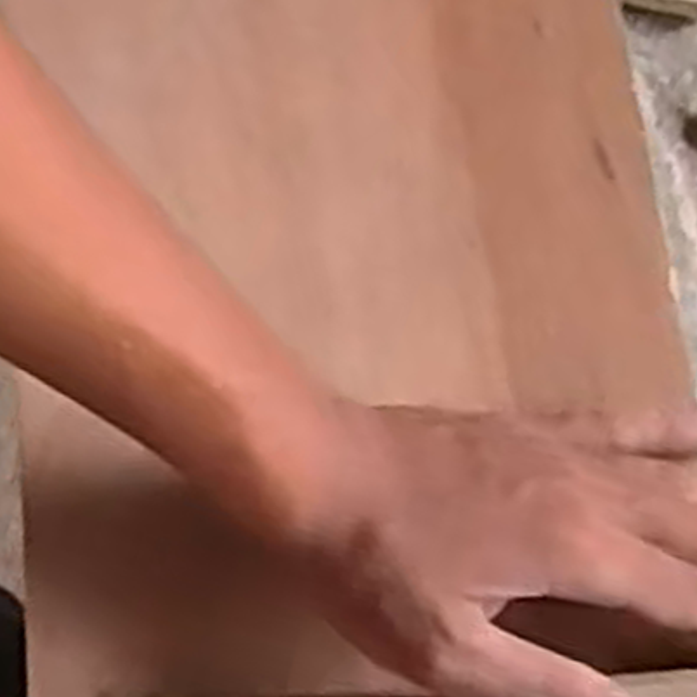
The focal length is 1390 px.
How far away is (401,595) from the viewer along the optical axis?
379mm

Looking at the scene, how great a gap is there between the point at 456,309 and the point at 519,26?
0.365ft

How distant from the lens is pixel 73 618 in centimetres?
44.4

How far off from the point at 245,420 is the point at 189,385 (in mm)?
20

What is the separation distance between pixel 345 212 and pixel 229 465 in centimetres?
12.4

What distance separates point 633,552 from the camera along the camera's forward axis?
0.400 m

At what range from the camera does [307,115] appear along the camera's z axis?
0.480 m

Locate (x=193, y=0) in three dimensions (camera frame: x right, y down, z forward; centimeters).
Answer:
(-5.6, -12.6, 49.8)

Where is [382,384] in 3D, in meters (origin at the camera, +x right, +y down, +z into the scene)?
(0.011, 0.011, 0.448)

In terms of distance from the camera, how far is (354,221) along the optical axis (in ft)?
1.536

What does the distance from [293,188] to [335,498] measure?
0.129 meters

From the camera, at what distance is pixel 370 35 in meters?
0.489

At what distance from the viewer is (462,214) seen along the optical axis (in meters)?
0.471

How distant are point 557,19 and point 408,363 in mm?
142

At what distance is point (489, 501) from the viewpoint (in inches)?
15.24

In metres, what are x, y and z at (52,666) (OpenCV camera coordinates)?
(-0.093, 0.100, 0.441)

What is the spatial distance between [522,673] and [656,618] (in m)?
0.047

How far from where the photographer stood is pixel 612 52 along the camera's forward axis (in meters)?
0.493
